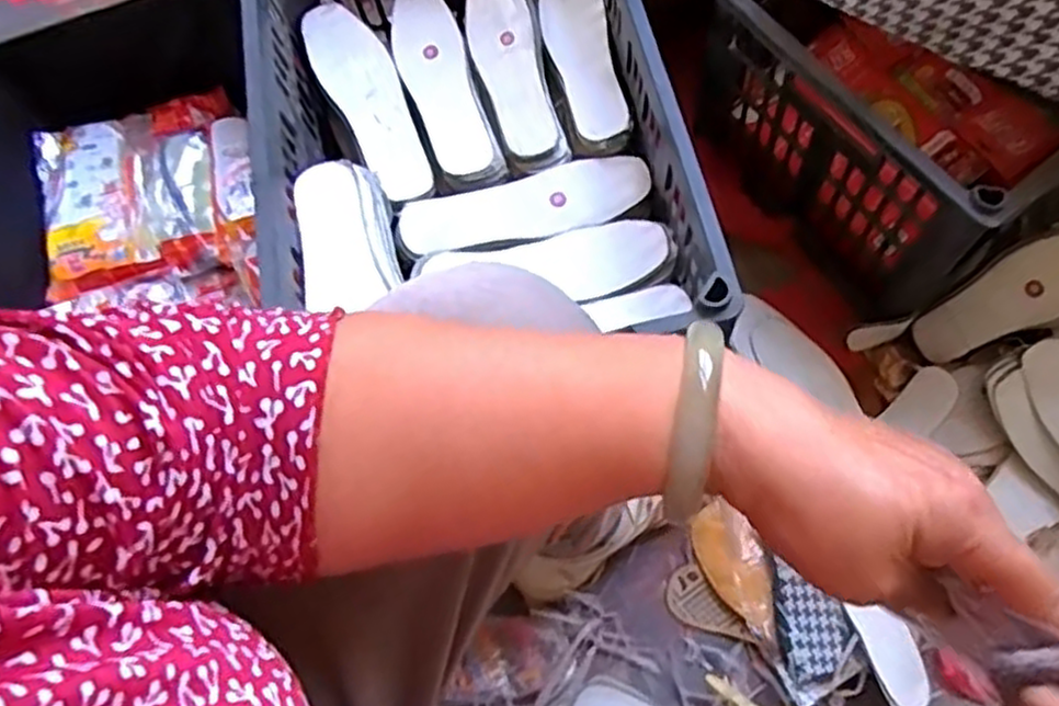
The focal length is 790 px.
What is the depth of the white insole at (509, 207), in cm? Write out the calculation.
Endpoints: (398, 239), (650, 177)
True span ~ 24.4 cm
Span in the image = sqrt((650 - 398)**2 + (239 - 177)**2) = 260 px
Distance = focal length * true span / span in the image = 790 * 24.4 / 260 = 74.1 cm
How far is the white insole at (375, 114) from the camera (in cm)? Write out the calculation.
Endpoints: (321, 3), (419, 198)
True span ~ 21.6 cm
Span in the image = sqrt((419 - 321)**2 + (198 - 3)**2) = 218 px
Distance = focal length * true span / span in the image = 790 * 21.6 / 218 = 78.3 cm
